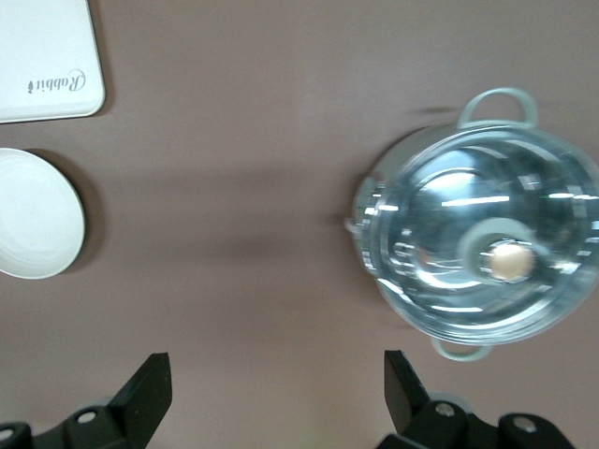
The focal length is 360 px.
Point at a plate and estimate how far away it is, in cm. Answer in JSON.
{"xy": [33, 215], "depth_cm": 55.5}
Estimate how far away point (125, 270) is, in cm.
56.9
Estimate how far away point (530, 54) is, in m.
0.45
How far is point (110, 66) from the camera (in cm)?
49.0
